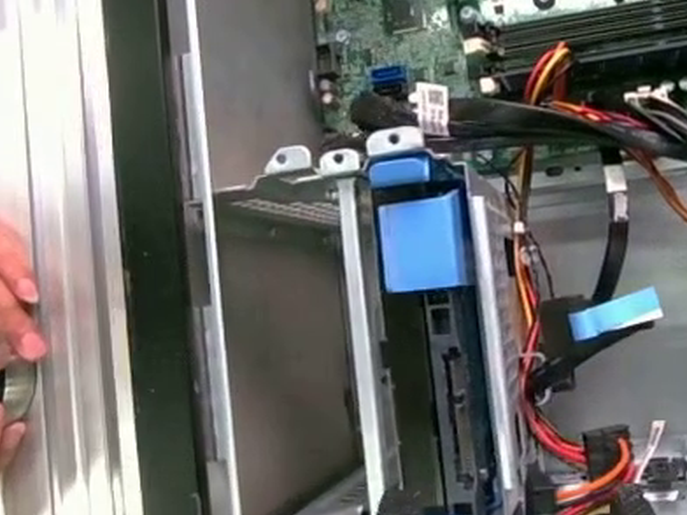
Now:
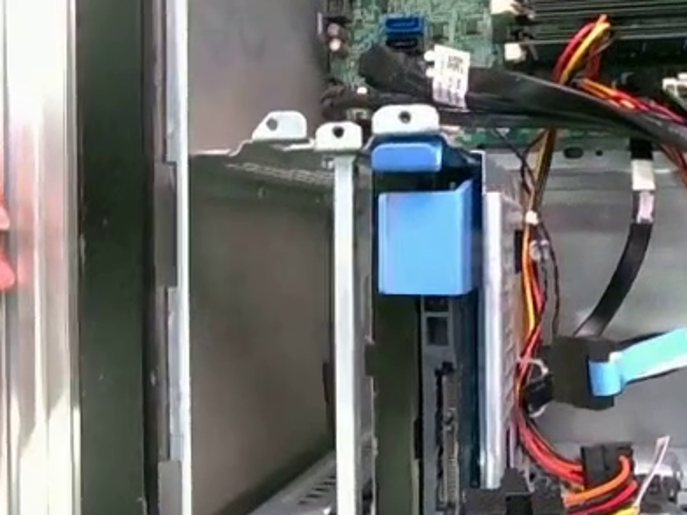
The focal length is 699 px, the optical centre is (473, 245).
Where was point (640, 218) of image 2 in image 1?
[617, 217]
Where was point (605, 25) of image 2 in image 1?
[564, 50]
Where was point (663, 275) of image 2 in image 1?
[648, 274]
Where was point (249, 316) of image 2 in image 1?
[273, 343]
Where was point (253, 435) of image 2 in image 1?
[286, 452]
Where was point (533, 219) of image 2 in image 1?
[521, 229]
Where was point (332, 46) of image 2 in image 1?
[324, 99]
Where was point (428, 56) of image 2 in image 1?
[412, 98]
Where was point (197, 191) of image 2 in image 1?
[220, 226]
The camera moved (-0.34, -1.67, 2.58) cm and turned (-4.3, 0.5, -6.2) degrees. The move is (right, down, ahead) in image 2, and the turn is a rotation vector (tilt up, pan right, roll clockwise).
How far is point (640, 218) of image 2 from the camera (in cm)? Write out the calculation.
Same point in image 1: (617, 217)
Lens distortion: small
Without the rotation = (617, 217) rotated by (4.3, -0.5, 6.2) degrees = (616, 180)
Shift in y = 180 - 218 = -38 px
Pixels from centre = 180 - 245 = -65 px
Depth = (focal length · move down - pixels from centre · move ahead) / shift = (699 · (-1.67) - (-65) · 2.58) / (-38) = (-1167.33 - (-167.7)) / (-38) = -999.63 / (-38) = 26.3 cm
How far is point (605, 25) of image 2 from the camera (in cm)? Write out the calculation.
Same point in image 1: (564, 50)
Lens distortion: small
Without the rotation = (564, 50) rotated by (4.3, -0.5, 6.2) degrees = (584, 4)
Shift in x = 584 - 605 = -21 px
Pixels from centre = 584 - 473 = 111 px
Depth = (focal length · move right - pixels from centre · move ahead) / shift = (699 · (-0.34) - 111 · 2.58) / (-21) = (-237.66 - 286.38) / (-21) = -524.04 / (-21) = 25.0 cm
